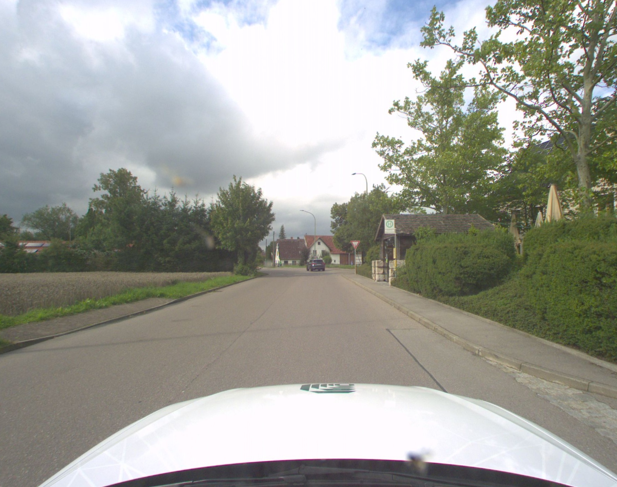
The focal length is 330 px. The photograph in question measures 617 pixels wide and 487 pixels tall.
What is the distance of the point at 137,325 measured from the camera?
8.31m

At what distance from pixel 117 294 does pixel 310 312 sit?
702 centimetres

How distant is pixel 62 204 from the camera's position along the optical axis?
233 ft

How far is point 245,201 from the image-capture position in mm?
31358

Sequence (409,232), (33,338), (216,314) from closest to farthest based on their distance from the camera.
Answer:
1. (33,338)
2. (216,314)
3. (409,232)

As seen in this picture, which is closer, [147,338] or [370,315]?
[147,338]

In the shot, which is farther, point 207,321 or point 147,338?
point 207,321

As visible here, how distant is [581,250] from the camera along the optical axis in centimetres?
427

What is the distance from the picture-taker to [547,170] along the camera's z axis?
12.9 metres

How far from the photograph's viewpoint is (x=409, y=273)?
12327 mm

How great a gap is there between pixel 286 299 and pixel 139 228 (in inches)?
1089

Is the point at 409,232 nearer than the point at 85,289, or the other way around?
the point at 85,289

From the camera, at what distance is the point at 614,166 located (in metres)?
9.24

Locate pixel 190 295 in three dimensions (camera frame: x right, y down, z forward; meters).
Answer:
(-5.20, 2.29, 14.76)

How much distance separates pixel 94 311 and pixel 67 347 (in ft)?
13.0

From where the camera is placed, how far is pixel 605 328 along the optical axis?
378 centimetres

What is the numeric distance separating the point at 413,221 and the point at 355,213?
13.1m

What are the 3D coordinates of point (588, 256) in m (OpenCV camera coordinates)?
(3.61, 0.17, 4.09)

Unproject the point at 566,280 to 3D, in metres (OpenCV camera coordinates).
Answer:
(3.63, 0.52, 4.47)

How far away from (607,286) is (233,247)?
30.7 metres

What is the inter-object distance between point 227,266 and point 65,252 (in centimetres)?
1538

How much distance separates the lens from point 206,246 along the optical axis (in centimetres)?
3468

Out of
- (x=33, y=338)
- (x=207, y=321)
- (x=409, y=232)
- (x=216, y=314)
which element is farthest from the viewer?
(x=409, y=232)
